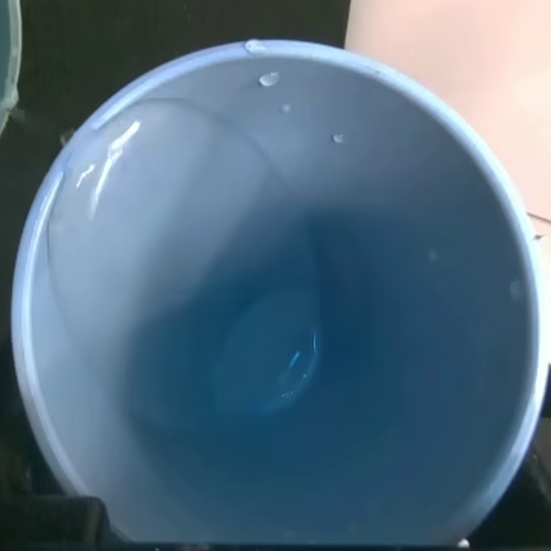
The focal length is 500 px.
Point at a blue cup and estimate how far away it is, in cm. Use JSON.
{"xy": [306, 184], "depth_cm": 10.5}
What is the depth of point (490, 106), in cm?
37.2
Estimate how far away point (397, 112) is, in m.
0.08
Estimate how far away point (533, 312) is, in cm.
7.4
